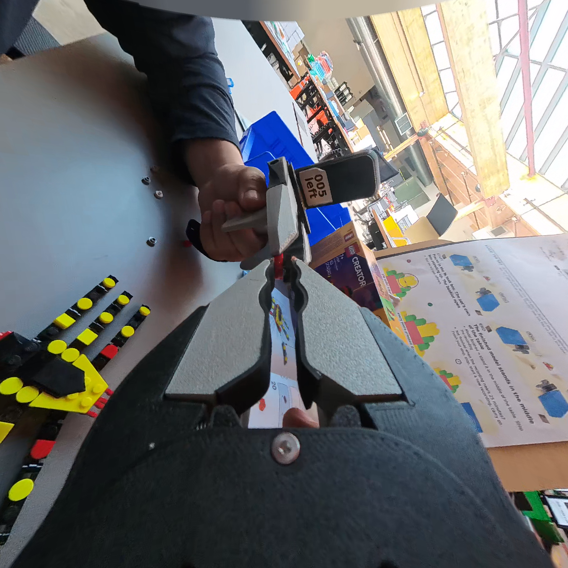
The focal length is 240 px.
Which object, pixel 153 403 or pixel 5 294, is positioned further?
pixel 5 294

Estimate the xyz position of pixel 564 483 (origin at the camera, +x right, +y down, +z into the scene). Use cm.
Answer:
(27.9, 19.8, 23.7)

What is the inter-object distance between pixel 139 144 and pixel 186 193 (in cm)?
7.3

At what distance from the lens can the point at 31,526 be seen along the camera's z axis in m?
0.116

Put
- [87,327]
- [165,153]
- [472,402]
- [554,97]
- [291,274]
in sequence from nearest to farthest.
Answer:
[291,274] < [87,327] < [472,402] < [165,153] < [554,97]

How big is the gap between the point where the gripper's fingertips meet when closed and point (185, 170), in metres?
0.274

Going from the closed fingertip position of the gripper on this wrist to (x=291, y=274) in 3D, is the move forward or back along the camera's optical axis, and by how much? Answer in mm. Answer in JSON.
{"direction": "back", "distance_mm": 23}

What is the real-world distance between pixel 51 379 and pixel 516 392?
43.7cm

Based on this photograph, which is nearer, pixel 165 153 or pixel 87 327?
pixel 87 327

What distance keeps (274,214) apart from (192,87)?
0.281 meters

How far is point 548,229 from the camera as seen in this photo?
184.68 inches

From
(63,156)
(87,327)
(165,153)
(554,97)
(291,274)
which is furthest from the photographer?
(554,97)

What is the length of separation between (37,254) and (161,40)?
11.72 inches

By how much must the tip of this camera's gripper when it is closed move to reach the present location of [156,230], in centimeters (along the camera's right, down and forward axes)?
(-13.4, -4.2, 10.0)

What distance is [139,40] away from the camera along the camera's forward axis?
0.942ft

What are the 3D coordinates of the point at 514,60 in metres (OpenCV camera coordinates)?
(4.536, -4.390, 4.681)

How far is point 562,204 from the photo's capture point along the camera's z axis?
473.2 cm

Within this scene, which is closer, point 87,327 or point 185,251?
point 87,327

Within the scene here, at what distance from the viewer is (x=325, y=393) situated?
2.71 inches

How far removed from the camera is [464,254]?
15.66 inches

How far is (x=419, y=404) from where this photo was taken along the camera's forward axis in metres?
0.062

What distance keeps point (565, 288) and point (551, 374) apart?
15.5 cm

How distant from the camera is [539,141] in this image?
4896 millimetres

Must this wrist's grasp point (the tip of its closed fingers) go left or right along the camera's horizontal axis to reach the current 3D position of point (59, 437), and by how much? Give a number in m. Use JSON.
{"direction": "left", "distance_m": 0.128}

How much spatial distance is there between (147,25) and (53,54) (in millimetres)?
106

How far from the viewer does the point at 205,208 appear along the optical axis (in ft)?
0.869

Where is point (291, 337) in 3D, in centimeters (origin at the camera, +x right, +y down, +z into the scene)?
(1.1, 7.6, 33.7)
